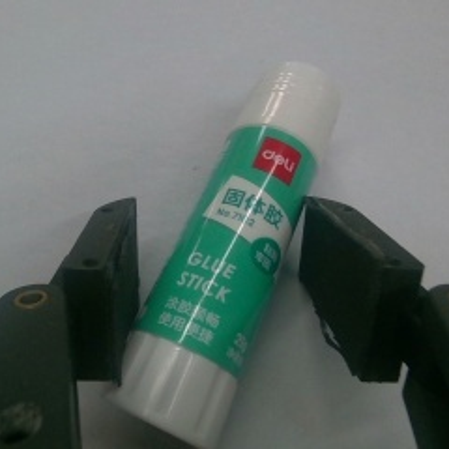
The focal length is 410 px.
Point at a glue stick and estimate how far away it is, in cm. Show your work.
Pixel: (231, 260)
Edges: (184, 230), (280, 266)
Size in the image = sqrt((280 - 184)**2 + (266 - 230)**2) = 103 px
Real size ~ 2.1 cm
Distance from the camera = focal length * real size / size in the image = 410 * 2.1 / 103 = 8.4 cm
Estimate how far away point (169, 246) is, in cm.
11.4
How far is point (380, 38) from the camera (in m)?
0.152
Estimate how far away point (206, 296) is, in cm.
7.5
